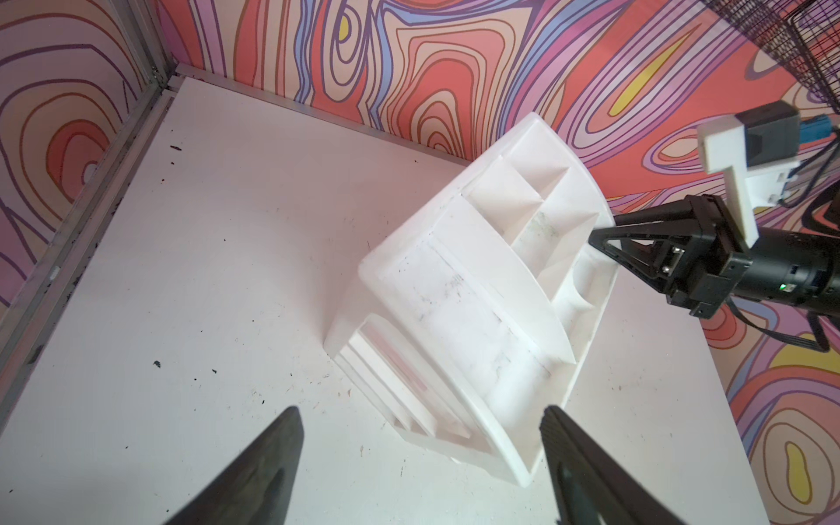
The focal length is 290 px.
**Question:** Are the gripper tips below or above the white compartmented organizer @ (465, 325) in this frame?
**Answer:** Below

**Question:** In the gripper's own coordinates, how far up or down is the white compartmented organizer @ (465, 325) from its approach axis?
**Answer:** 4.6 centimeters down

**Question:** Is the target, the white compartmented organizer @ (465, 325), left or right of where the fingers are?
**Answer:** Right

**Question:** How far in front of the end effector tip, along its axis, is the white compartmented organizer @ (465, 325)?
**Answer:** 10.3 centimeters

